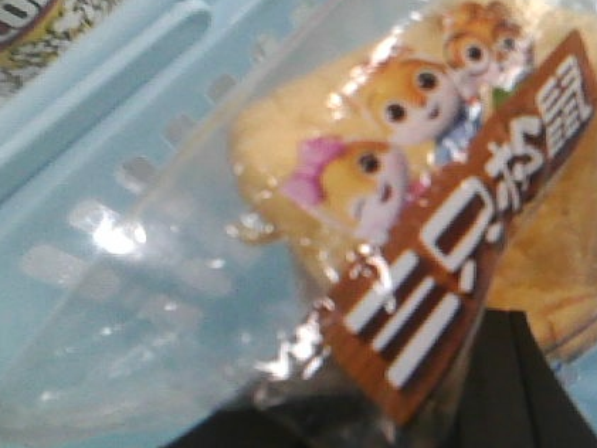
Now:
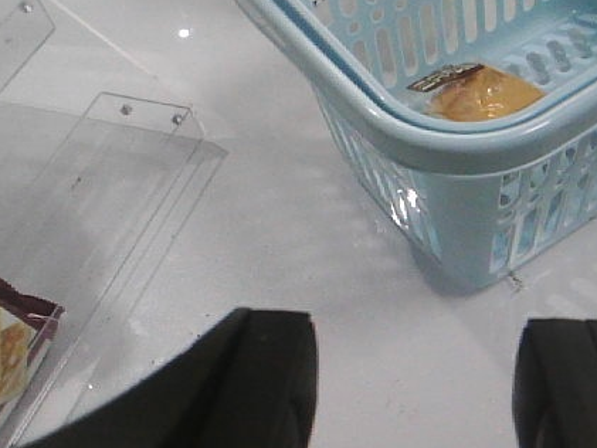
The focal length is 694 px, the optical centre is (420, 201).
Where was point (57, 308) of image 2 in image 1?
out of view
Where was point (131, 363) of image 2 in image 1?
out of view
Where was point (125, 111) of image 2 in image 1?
out of view
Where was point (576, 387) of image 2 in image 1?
on the gripper
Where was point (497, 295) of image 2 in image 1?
out of view
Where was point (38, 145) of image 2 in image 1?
out of view
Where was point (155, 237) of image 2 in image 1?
out of view
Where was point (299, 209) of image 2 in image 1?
out of view
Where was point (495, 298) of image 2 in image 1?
out of view
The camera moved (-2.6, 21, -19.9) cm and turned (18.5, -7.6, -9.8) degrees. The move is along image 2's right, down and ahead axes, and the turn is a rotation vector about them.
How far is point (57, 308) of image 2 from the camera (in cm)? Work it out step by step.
In image 1: out of view, so can't triangulate
Estimated depth ≈ 44.4 cm
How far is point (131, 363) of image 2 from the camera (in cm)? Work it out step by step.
In image 1: out of view, so can't triangulate
Estimated depth ≈ 43.5 cm
